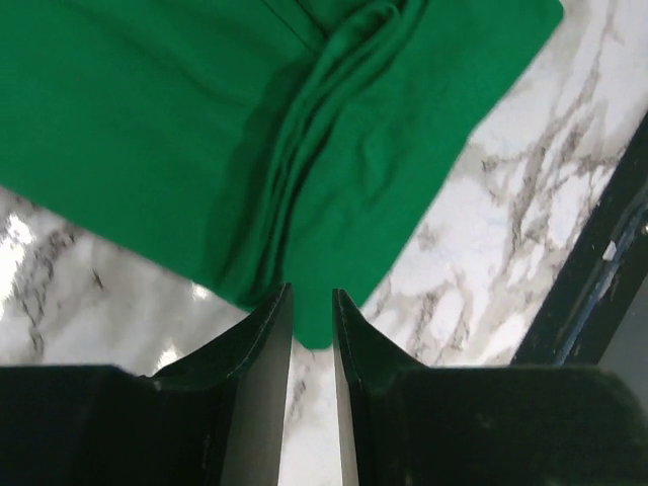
The distance from the camera to the spot at (91, 136) exceeds that to the spot at (218, 369) by 2.5 in.
The spot at (300, 35) and the spot at (218, 369) are 5.3 in apart.
The depth of the spot at (509, 119) is 9.4 in.
The spot at (330, 429) and the spot at (541, 56) are 10.2 in apart.
